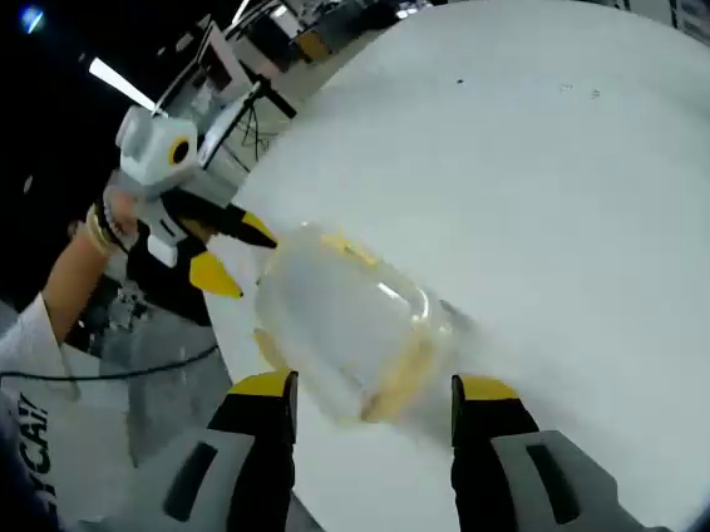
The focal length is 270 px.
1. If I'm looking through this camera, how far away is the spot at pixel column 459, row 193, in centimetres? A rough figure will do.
approximately 25 cm
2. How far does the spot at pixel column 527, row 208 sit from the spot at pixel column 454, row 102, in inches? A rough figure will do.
approximately 8 in
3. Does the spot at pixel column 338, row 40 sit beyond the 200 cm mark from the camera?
yep
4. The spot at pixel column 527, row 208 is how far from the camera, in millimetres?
approximately 197 mm
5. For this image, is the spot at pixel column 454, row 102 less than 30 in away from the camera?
yep
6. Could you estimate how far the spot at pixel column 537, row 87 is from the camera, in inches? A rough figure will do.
approximately 9 in
